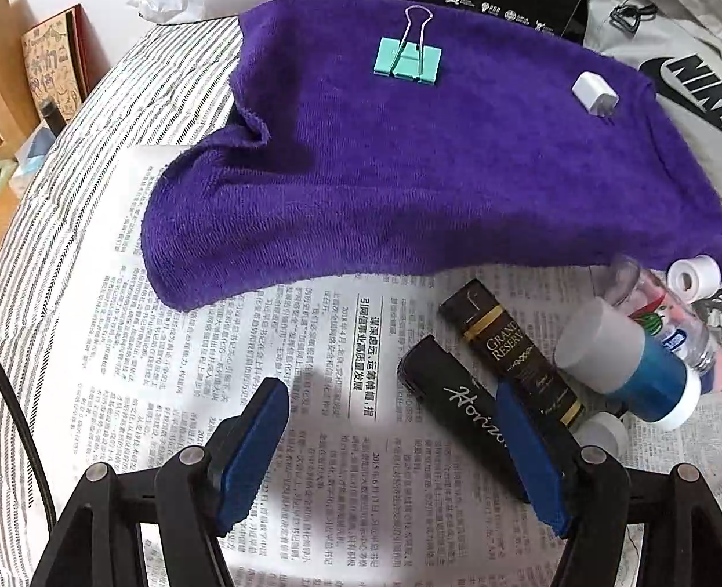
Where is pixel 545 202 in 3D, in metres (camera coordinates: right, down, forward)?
(0.100, -0.050, 0.172)

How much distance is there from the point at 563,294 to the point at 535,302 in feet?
0.062

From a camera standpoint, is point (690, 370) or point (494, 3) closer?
point (690, 370)

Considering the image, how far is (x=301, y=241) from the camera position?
0.132m

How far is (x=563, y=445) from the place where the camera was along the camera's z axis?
0.233 ft

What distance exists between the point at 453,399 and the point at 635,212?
0.183 metres

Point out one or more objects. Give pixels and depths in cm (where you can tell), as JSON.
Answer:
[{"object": "clear bottle", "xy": [659, 312]}, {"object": "green binder clip", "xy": [406, 59], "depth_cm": 19.5}, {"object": "grey cap", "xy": [623, 358], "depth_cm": 11.1}, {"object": "purple towel", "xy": [427, 167], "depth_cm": 17.3}, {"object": "newspaper", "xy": [294, 353], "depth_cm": 13.6}, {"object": "grey Nike bag", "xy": [716, 97]}]

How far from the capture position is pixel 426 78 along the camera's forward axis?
19.9 cm

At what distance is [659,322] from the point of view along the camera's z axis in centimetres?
12.0

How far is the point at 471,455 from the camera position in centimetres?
12.4

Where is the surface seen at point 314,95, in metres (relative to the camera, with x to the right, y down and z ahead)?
(-0.030, -0.117, 0.188)

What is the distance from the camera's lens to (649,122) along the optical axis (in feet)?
0.681

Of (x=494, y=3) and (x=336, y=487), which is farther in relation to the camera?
(x=494, y=3)

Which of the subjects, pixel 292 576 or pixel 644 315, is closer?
pixel 292 576

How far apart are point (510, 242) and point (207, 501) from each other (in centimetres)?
14.0

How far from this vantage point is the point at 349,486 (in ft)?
0.380

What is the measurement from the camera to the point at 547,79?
0.227 meters

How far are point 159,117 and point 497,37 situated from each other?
260 mm
